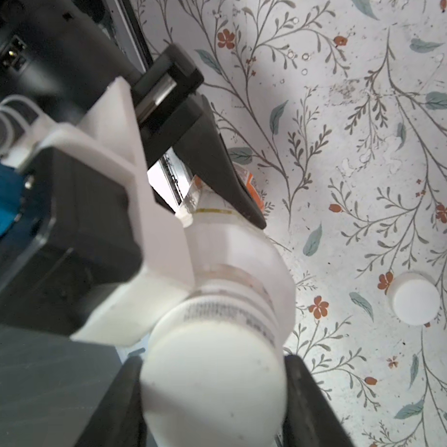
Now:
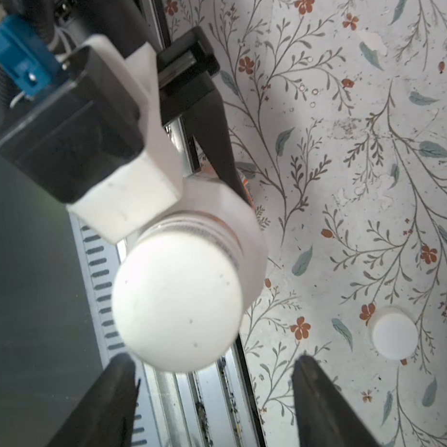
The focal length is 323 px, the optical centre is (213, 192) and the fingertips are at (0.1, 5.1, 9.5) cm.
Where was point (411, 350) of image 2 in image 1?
[434, 312]
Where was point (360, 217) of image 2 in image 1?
[369, 186]
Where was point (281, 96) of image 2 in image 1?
[269, 68]
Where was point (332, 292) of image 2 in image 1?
[347, 267]
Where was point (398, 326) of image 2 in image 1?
[418, 290]
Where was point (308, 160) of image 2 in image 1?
[307, 133]
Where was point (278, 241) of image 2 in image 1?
[285, 224]
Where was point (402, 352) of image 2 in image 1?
[424, 315]
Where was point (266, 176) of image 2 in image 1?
[263, 158]
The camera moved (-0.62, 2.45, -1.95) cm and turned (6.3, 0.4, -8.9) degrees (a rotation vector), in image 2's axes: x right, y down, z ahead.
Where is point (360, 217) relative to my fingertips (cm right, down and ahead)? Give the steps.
Match in image 1: (369, 186)
Lens distortion: small
With the camera's turn undone = (369, 186) rotated by (-6.3, -0.4, 8.9) degrees = (364, 246)
Parallax in y = 246 − 217 = 29 px
Pixels from centre = 246 − 192 = 54 px
Depth = (focal length × move down − pixels from centre × move ahead) / parallax = (323 × 2.45 − 54 × (-1.95)) / 29 = (791.35 − (-105.3)) / 29 = 896.65 / 29 = 30.9 cm
Right of the camera = (x − centre x) × depth / focal length = (360 − 213) × 30.9 / 323 = 14.1 cm
Down from the camera = (y − centre y) × depth / focal length = (217 − 192) × 30.9 / 323 = 2.4 cm
Offset = (right, down, depth) − fingertips = (14.1, 2.4, 30.9) − (0.1, 5.1, 9.5) = (14.0, -2.7, 21.4) cm
Would the fingertips close on that exact spot? no
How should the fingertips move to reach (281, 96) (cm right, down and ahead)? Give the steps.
Match in image 1: (269, 68)
Lens distortion: small
With the camera's turn undone = (269, 68) rotated by (-6.3, -0.4, 8.9) degrees = (280, 117)
Parallax in y = 117 − 96 = 21 px
Pixels from centre = 117 − 192 = -75 px
Depth = (focal length × move down − pixels from centre × move ahead) / parallax = (323 × 2.45 − (-75) × (-1.95)) / 21 = (791.35 − 146.25) / 21 = 645.1 / 21 = 30.7 cm
Right of the camera ≈ 6.5 cm
Down from the camera ≈ -8.5 cm
Offset = (right, down, depth) − fingertips = (6.5, -8.5, 30.7) − (0.1, 5.1, 9.5) = (6.4, -13.6, 21.2) cm
Would the fingertips close on that exact spot? no
